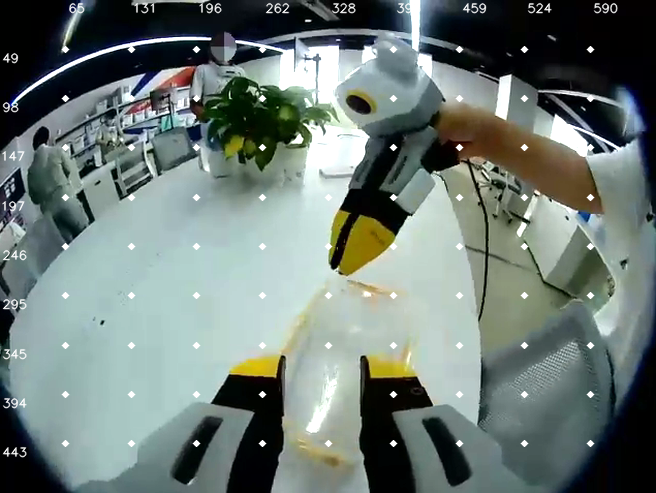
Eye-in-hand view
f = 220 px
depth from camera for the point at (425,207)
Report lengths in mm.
562
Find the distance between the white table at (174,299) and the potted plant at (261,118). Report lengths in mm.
467
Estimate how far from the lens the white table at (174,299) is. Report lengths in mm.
287
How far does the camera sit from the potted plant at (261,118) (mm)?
478
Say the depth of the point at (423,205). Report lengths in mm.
569
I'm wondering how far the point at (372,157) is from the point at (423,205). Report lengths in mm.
462
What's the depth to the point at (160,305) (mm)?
273
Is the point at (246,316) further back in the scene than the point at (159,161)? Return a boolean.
false
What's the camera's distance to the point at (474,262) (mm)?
1607
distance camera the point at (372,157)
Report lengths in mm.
172
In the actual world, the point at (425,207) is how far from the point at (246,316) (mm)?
521
